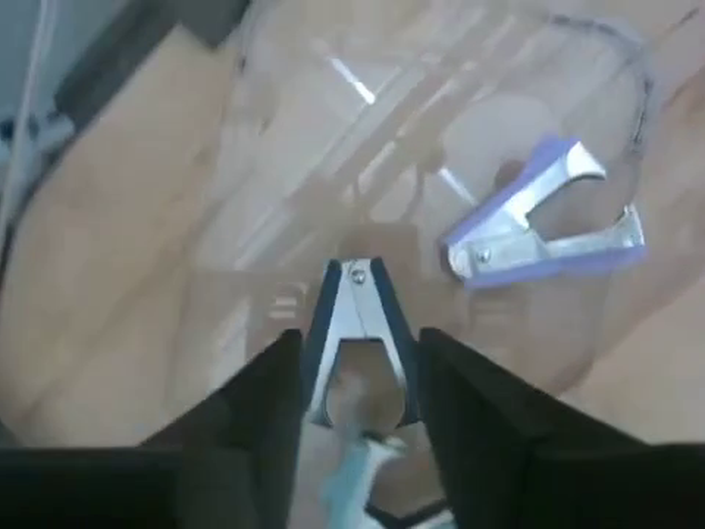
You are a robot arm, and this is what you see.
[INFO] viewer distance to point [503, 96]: 16.8 cm
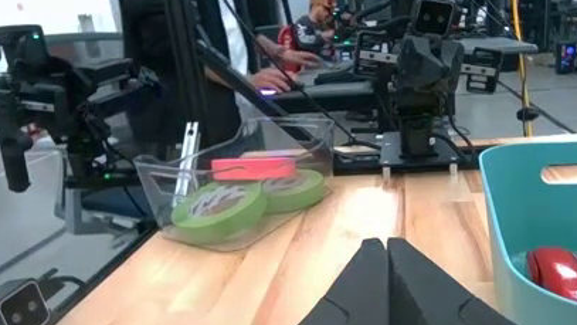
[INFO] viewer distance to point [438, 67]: 49.2 cm
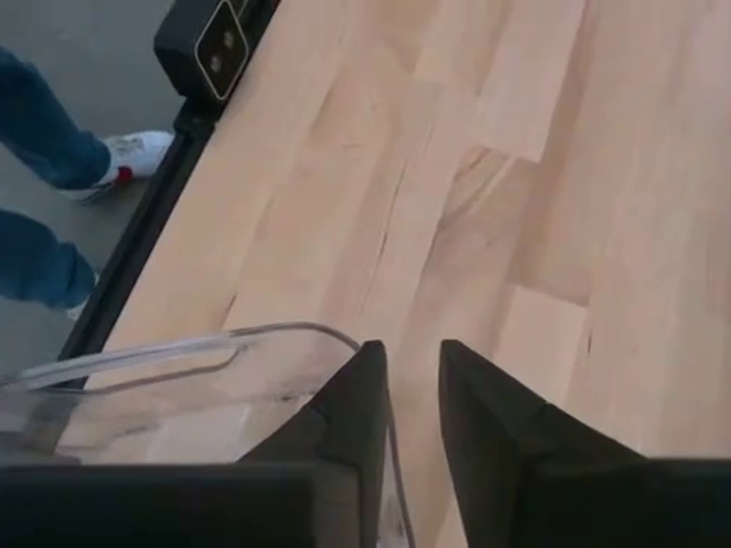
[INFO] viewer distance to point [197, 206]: 29.3 cm
